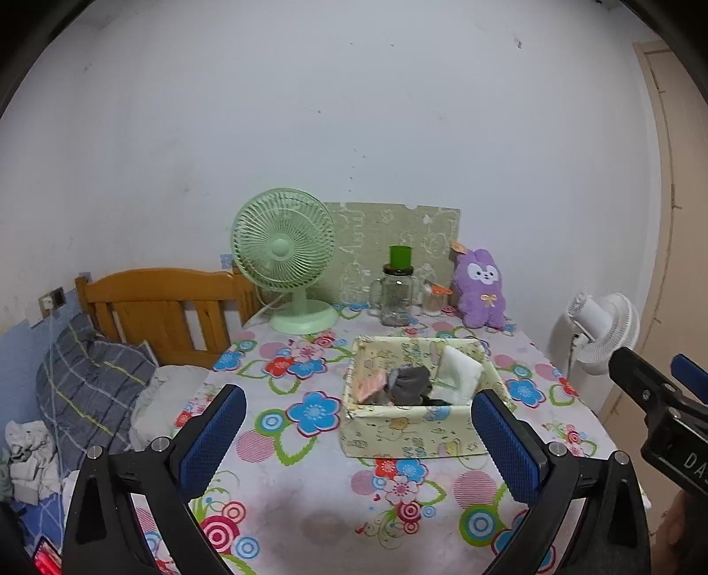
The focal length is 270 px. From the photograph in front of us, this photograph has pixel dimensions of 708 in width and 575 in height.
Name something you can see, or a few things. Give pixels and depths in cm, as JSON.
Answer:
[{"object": "white folded cloth", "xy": [460, 376], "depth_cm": 35.2}, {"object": "grey sock", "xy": [409, 381], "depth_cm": 32.2}, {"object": "pale yellow fabric basket", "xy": [398, 436], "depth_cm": 28.2}, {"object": "green desk fan", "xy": [286, 261], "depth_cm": 50.4}, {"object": "purple plush bunny", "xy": [480, 290], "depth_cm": 63.4}, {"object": "small jar", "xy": [434, 299], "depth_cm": 68.7}]

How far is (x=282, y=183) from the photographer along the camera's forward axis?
65.3 centimetres

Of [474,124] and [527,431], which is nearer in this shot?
[527,431]

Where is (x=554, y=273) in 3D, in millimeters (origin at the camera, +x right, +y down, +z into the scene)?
(660, -119, 731)

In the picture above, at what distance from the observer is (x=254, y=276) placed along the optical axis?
0.533m

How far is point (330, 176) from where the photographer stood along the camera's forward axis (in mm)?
648

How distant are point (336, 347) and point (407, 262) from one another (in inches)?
9.79

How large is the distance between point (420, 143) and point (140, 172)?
2.907 feet

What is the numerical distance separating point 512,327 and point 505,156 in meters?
0.483

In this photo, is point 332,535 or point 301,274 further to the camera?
point 301,274

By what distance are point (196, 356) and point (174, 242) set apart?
40.0 centimetres

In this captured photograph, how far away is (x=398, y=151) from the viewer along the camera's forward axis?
2.026ft

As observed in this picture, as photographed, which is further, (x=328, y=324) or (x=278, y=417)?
(x=328, y=324)

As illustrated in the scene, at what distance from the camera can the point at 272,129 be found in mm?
589

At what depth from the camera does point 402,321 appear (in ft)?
2.136

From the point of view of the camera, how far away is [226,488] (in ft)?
0.823

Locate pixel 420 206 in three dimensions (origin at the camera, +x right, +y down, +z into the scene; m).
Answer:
(0.169, -0.273, 0.675)

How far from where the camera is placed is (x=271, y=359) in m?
0.516
